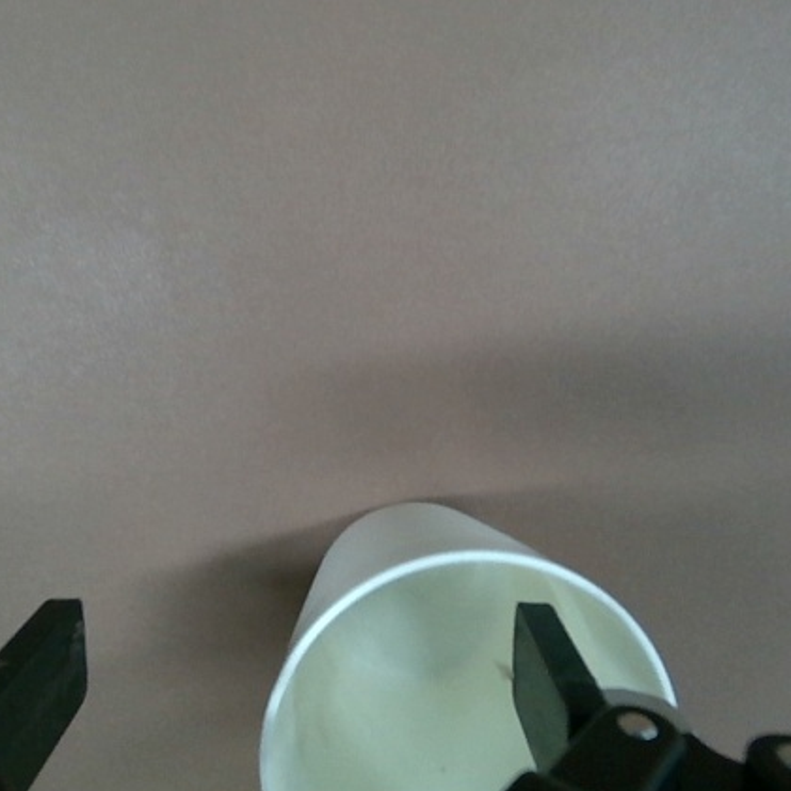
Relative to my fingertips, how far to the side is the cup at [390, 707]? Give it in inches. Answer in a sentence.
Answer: Compared with the fingertips, the cup at [390, 707] sits off to the side by 0.9 inches right.
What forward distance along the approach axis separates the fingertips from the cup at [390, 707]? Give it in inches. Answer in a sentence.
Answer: The fingertips would come level with the cup at [390, 707] after a forward move of 1.5 inches.
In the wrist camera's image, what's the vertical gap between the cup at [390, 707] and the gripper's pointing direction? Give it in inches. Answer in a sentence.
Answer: In the end effector's frame, the cup at [390, 707]'s up/down displacement from the approach line is 1.5 inches down.
